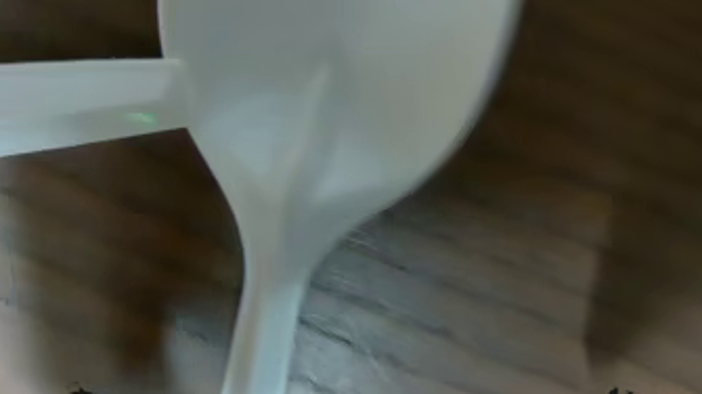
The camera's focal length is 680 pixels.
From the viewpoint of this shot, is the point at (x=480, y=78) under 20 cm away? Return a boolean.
true
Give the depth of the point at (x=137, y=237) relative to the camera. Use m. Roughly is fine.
~0.09 m
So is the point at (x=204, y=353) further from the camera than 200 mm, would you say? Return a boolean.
false
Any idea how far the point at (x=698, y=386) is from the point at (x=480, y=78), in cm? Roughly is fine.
~7 cm
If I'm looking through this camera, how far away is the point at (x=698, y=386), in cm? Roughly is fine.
~11 cm
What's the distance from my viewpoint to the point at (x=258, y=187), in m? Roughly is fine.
~0.08 m
